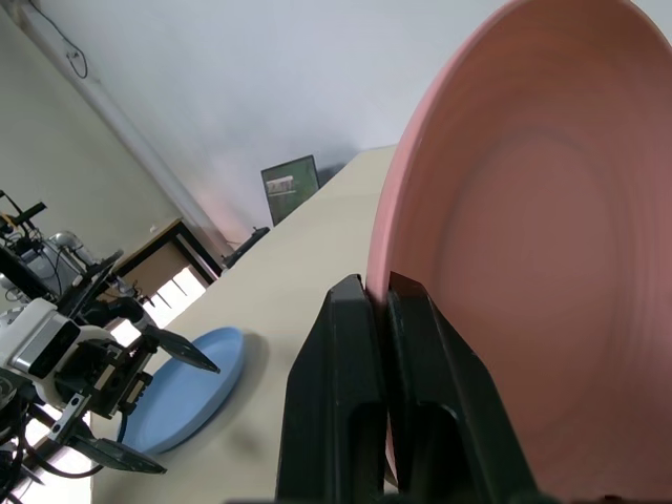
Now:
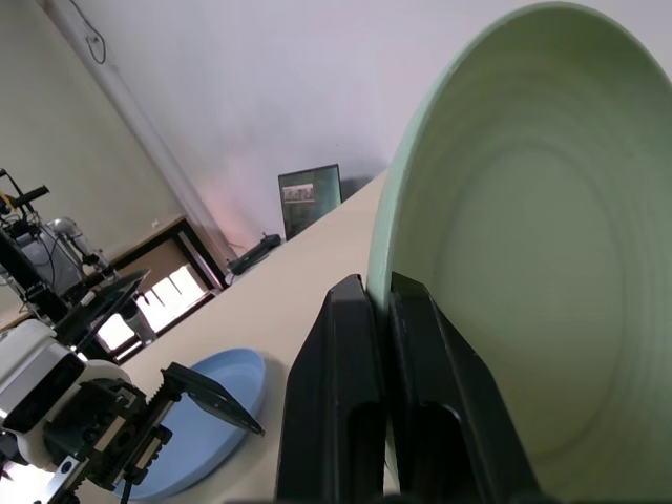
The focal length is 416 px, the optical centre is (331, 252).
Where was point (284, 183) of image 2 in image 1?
[266, 177]
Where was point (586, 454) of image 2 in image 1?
hidden
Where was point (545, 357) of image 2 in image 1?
hidden
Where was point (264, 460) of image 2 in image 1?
[243, 412]
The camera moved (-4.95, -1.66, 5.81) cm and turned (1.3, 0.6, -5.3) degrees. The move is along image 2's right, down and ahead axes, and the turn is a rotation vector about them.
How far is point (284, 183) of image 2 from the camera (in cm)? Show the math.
Match in image 1: (266, 177)
Lens distortion: small
Without the rotation = (266, 177) rotated by (-1.3, -0.6, 5.3) degrees = (269, 181)
Parallax in x = 269 - 284 = -15 px
Pixels from centre = 269 - 331 = -62 px
Depth = (focal length * move right - pixels from centre * move ahead) / parallax = (416 * (-4.95) - (-62) * 5.81) / (-15) = (-2059.2 - (-360.22)) / (-15) = -1698.98 / (-15) = 113.3 cm
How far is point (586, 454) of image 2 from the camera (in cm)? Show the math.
Match in image 1: hidden, so can't triangulate
Depth ~ 14.2 cm
